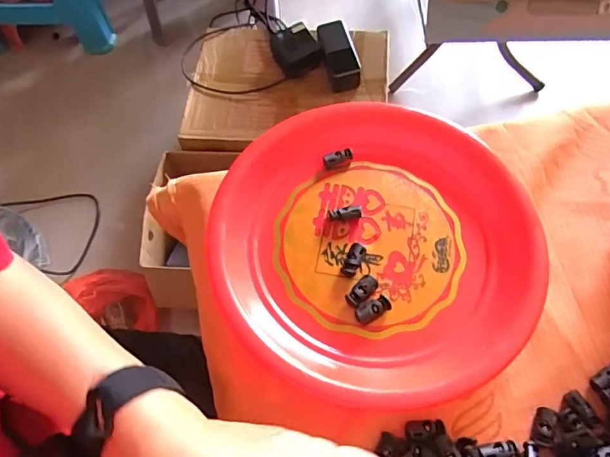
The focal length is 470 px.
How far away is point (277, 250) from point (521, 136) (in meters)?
0.26

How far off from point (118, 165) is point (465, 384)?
3.698ft

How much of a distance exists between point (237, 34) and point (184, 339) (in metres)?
0.67

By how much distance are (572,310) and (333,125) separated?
0.25m

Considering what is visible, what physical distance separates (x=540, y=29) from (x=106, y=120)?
0.99m

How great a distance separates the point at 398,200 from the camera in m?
0.41

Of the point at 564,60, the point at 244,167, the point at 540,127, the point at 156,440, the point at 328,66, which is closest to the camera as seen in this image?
the point at 156,440

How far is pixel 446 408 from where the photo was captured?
1.160 feet

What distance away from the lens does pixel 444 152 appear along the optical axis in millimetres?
409

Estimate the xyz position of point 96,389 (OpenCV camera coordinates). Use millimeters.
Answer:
(-115, 89, 254)

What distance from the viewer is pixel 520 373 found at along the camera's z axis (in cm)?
36.2

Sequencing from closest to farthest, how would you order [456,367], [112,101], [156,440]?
1. [156,440]
2. [456,367]
3. [112,101]

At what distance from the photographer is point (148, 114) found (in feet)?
3.91

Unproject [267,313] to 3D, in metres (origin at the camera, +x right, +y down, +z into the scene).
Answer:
(-0.029, 0.064, 0.351)

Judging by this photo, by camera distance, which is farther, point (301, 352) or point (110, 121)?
point (110, 121)

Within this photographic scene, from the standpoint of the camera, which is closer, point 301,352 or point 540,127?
point 301,352

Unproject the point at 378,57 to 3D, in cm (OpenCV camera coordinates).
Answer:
(14.0, -32.8, 90.0)

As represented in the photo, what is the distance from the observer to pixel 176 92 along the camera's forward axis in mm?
1174

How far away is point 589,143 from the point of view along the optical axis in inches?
17.77

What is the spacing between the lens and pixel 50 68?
115.0 centimetres

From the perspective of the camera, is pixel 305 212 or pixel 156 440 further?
pixel 305 212

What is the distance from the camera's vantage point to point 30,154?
117.4 cm

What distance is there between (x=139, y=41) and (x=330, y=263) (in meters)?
1.07
